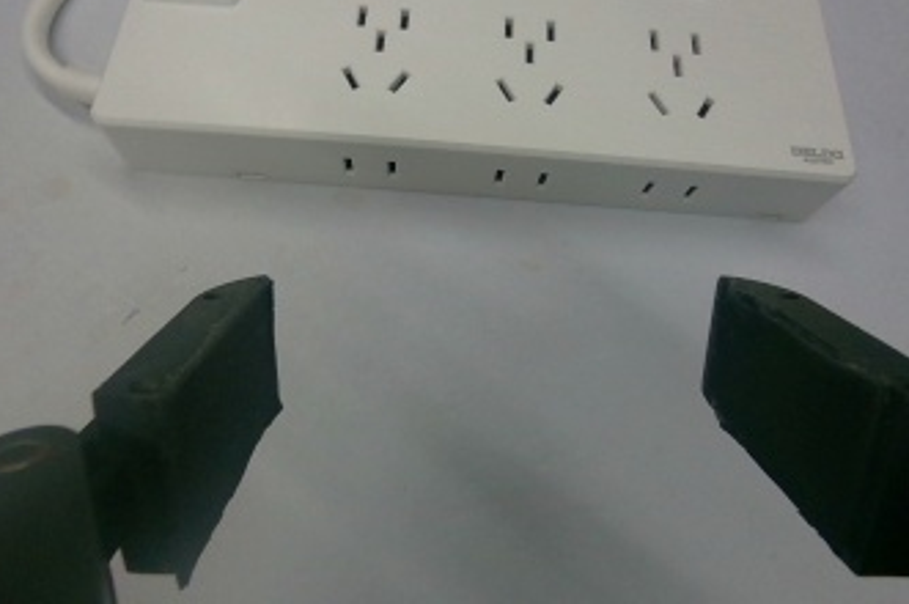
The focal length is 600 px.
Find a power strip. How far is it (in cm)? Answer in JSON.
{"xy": [597, 75], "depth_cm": 17.3}
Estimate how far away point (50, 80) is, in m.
0.18
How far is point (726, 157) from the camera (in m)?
0.16
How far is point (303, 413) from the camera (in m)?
0.16
